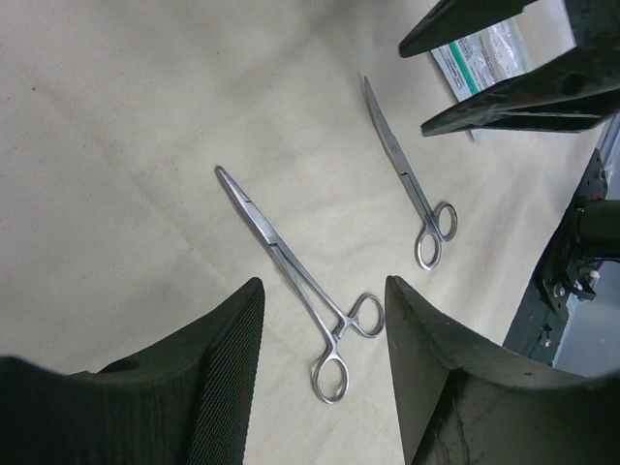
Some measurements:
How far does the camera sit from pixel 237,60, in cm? 18.5 cm
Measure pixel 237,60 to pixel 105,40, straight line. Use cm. 5.4 cm
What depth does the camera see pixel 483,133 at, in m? 0.320 m
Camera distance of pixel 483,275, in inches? 13.0 in
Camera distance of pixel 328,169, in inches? 8.8 in
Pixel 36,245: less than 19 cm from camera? yes
